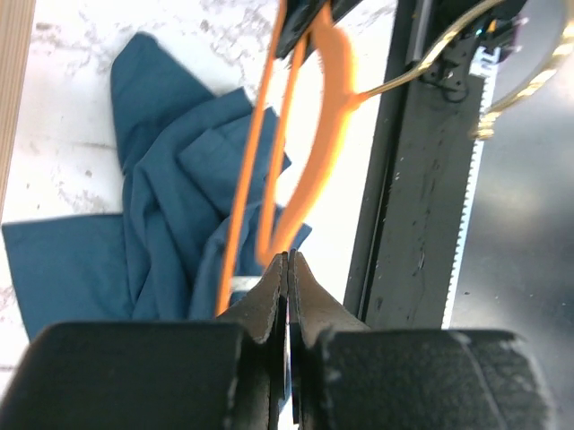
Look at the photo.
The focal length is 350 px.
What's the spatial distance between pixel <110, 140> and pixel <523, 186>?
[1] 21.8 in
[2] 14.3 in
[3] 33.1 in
[1] 21.8 in
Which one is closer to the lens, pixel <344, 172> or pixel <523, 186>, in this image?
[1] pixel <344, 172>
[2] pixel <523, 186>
[1] pixel <344, 172>
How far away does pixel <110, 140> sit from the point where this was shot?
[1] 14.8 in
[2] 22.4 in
[1] 14.8 in
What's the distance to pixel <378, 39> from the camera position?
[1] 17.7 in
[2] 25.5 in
[1] 17.7 in
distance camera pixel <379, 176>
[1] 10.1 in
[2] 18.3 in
[2] 18.3 in
